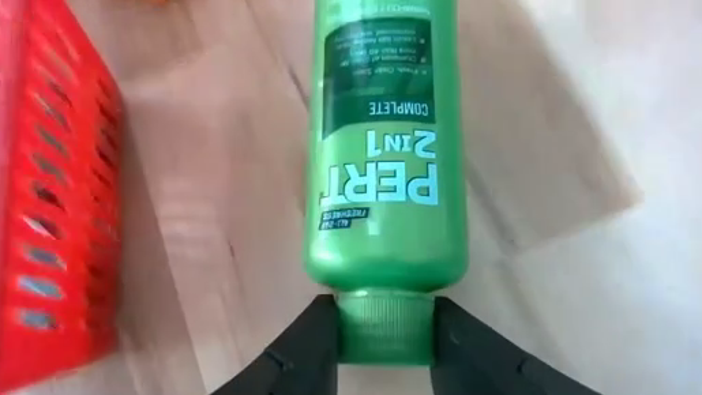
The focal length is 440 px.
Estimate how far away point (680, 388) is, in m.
0.097
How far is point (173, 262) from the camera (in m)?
0.120
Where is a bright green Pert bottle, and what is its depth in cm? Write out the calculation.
Pixel: (386, 209)
Opposite edges: (307, 182), (464, 182)
Apparent span = 464 - 307 = 157 px
Physical span ~ 3.4 cm
Depth = focal length * physical span / apparent span = 440 * 3.4 / 157 = 9.5 cm
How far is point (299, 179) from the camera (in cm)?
11.9
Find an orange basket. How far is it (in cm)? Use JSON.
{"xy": [2, 59], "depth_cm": 8.7}
